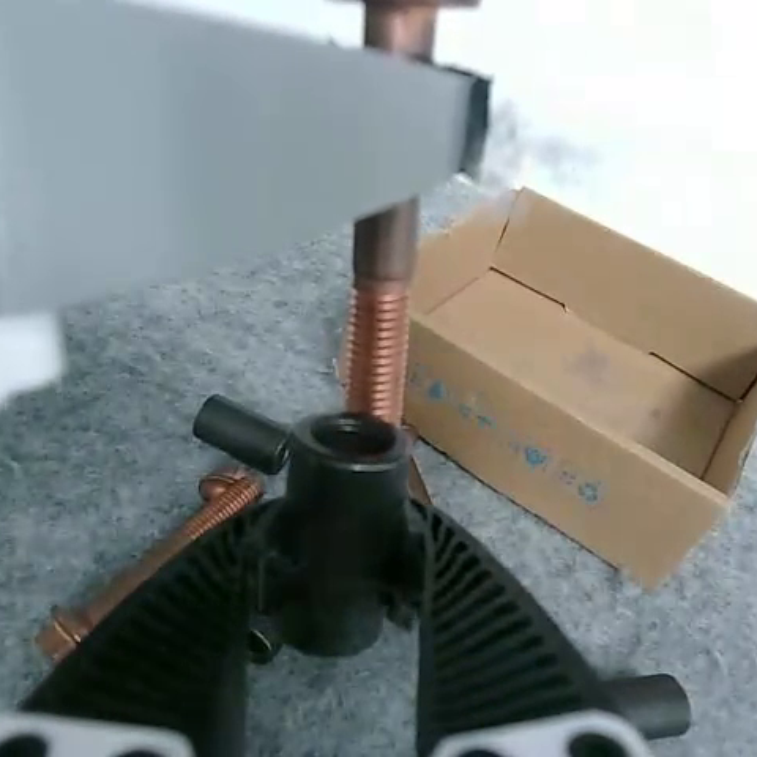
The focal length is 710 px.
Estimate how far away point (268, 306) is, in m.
0.333
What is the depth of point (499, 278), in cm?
39.7
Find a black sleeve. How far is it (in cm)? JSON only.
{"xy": [339, 529], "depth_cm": 10.5}
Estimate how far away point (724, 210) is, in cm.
41.2
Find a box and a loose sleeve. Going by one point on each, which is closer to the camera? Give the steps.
Box: pixel (595, 396), depth ≈ 33.4 cm
Loose sleeve: pixel (240, 431), depth ≈ 25.3 cm
Comparison: 25.3 < 33.4
Answer: loose sleeve
